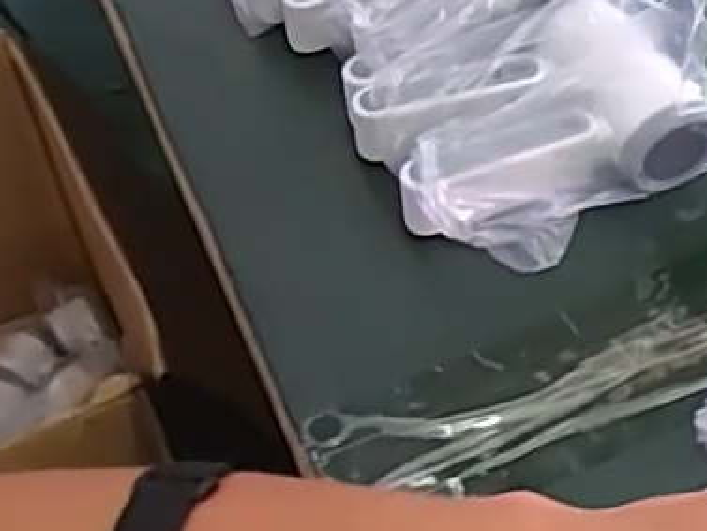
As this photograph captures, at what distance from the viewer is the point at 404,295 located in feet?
1.831

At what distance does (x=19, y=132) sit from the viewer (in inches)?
45.81

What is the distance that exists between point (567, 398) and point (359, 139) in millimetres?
180

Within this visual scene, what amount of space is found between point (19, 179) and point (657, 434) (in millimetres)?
865

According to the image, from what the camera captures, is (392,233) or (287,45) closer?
(392,233)

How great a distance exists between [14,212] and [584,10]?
0.812 m

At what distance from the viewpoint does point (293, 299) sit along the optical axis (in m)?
0.556

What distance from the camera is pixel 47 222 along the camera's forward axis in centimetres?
125.1

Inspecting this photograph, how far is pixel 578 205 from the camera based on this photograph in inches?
22.54

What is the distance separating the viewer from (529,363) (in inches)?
20.81

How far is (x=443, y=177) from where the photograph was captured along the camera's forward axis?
1.781ft

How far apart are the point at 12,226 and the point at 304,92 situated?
66.6 cm

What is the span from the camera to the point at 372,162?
0.607 m

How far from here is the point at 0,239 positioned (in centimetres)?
125.5

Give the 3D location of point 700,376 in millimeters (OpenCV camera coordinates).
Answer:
(162, 53, 514)

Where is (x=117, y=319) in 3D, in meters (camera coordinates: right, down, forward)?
(-0.264, 0.058, 1.365)

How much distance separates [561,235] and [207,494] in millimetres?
246

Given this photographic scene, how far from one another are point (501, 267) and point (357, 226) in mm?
79

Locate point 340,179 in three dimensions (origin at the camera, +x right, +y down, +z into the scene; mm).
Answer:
(-7, -47, 619)
